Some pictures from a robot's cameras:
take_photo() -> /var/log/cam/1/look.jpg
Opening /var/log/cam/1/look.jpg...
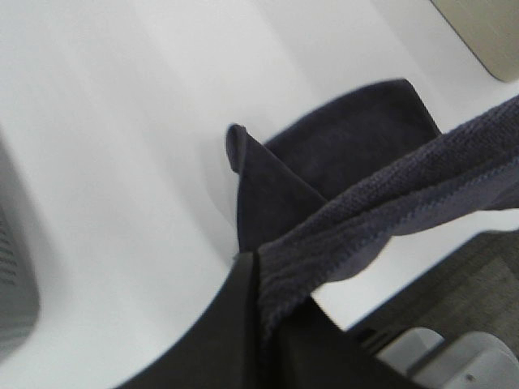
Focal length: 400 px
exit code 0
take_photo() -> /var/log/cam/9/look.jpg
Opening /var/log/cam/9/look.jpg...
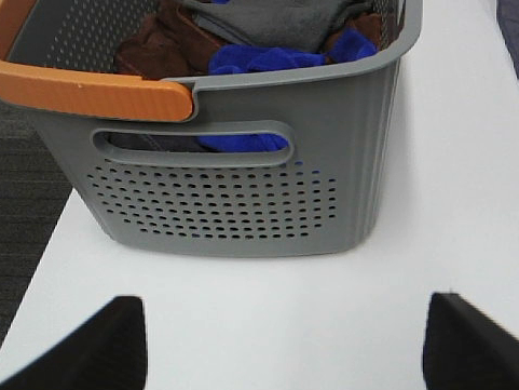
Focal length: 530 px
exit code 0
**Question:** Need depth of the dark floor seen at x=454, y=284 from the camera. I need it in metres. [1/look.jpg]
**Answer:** 1.276 m.

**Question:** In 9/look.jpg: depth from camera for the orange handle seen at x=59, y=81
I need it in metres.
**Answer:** 0.283 m.

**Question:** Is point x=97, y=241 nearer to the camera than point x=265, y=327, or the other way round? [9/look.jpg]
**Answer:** Point x=265, y=327.

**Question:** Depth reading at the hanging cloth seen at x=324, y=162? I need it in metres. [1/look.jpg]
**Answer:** 0.471 m.

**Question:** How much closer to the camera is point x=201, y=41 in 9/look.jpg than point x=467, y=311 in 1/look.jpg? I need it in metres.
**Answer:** 0.724 m.

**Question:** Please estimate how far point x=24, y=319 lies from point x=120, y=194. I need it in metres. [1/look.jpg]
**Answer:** 0.149 m.

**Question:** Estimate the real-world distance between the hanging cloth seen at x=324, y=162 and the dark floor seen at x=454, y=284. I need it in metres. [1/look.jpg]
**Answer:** 1.034 m.

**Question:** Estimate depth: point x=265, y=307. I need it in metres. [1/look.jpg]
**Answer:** 0.091 m.

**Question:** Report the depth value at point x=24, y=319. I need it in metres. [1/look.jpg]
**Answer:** 0.348 m.

